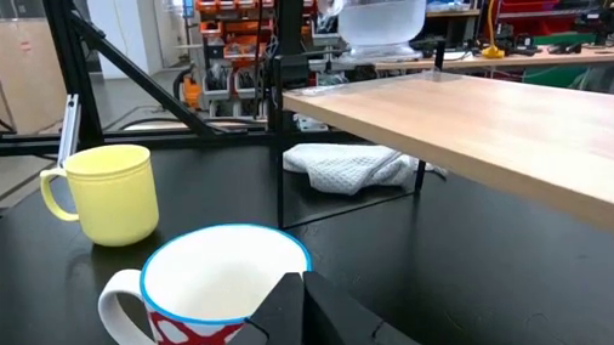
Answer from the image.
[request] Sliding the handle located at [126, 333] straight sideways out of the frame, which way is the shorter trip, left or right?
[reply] Left.
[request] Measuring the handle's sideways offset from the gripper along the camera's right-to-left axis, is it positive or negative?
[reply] Positive.
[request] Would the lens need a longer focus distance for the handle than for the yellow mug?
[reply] No.
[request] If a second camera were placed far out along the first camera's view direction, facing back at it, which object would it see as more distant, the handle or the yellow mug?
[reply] The handle.
